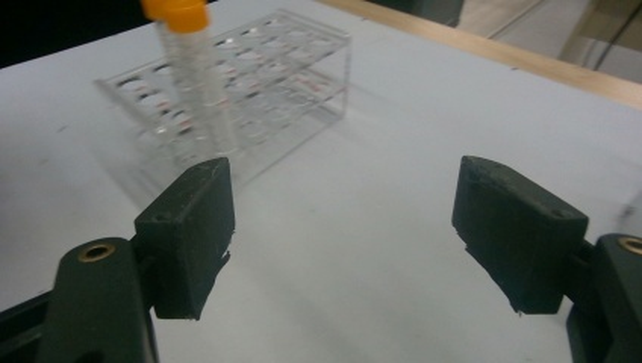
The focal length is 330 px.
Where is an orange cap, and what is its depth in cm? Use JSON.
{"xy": [185, 18], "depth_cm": 15.0}
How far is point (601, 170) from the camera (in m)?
0.25
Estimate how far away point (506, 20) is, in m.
2.15
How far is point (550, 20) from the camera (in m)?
2.16
